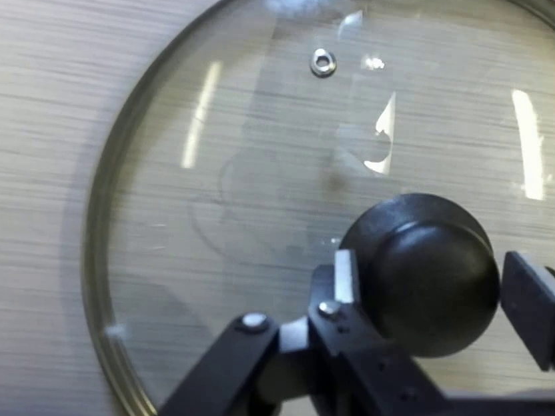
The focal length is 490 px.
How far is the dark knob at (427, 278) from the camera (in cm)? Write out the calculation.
Real span ≈ 5.9 cm
Opposite edges: (396, 196), (456, 352)
Span in pixels = √((456 − 396)² + (352 − 196)²) = 167 px
Distance from the camera = focal length × real span / span in pixels = 490 × 5.9 / 167 = 17.3 cm
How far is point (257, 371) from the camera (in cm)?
10.2
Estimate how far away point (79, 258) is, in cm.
19.4
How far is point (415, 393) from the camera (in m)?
0.089
